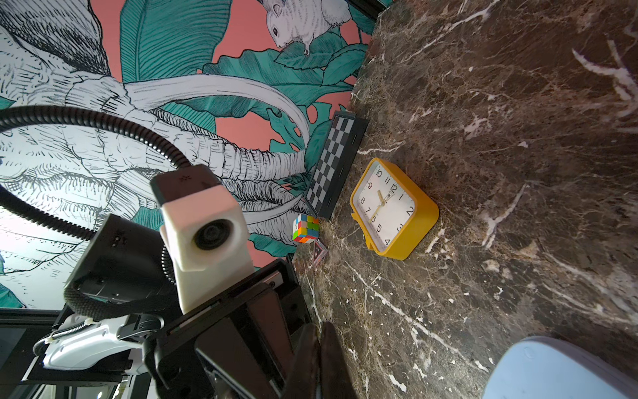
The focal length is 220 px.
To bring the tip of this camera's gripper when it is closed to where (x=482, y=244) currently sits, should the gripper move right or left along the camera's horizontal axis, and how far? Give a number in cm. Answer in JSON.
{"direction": "right", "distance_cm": 18.4}

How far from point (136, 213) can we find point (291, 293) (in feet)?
2.024

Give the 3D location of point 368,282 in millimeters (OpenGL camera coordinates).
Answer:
(92, -129, -397)

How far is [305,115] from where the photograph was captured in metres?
0.643

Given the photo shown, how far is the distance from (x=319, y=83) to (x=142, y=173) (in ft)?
1.685

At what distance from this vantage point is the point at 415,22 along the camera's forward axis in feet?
1.414

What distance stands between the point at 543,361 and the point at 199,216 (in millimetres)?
246

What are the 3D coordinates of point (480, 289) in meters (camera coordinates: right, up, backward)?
(0.176, -0.084, -0.239)

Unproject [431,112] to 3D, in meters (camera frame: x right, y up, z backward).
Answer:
(0.181, 0.136, -0.351)

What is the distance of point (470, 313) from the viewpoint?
0.243 meters

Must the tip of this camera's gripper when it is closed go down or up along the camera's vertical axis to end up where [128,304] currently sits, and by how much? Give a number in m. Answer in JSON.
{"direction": "down", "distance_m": 0.025}

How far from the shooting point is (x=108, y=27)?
0.463 m

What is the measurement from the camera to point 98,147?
52.0 cm

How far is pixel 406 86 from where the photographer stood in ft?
1.366

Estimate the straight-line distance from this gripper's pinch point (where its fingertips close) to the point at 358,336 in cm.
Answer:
34.5

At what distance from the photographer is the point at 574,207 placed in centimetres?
19.0

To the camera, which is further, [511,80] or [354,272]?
[354,272]

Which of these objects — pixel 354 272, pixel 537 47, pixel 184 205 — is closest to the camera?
pixel 184 205

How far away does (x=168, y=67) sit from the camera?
515 mm

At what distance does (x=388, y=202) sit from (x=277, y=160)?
0.400 m

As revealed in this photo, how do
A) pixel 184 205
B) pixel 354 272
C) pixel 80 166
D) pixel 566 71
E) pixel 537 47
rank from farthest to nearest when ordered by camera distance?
pixel 80 166 → pixel 354 272 → pixel 537 47 → pixel 566 71 → pixel 184 205

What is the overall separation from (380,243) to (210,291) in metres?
0.259

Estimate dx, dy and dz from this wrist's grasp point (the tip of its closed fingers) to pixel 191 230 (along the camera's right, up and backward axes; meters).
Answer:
(-0.057, 0.040, -0.006)

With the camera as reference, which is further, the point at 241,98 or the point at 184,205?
the point at 241,98

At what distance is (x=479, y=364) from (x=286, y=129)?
598 mm

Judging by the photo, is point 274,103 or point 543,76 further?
point 274,103

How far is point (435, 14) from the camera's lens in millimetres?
389
